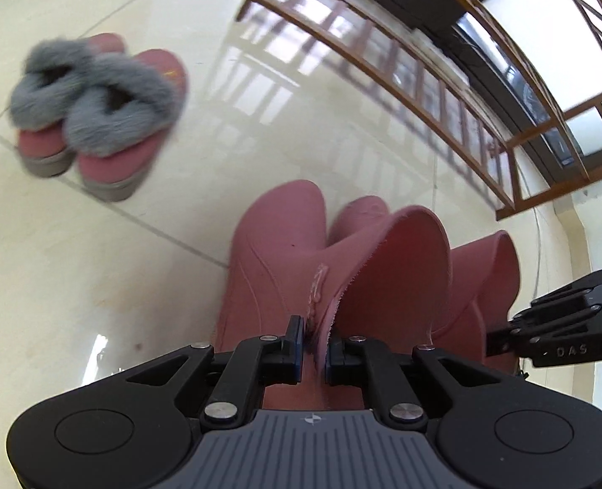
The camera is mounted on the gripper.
What's the 3D distance the surface at (296, 53) to the tiled floor @ (76, 265)?
1. 207 millimetres
2. 443 millimetres
=> 2
From the camera's viewpoint, is the tiled floor @ (76, 265) closer in than the wooden railing @ (433, 80)?
1. Yes
2. No
=> 1
Given the surface at (539, 109) and the surface at (104, 368), return the one farther from the camera.
1. the surface at (104, 368)
2. the surface at (539, 109)
=> 2
Looking at this photo, what's the depth of the surface at (140, 186)?
1. 55 millimetres
2. 284 millimetres
3. 164 millimetres
4. 95 millimetres
=> 2
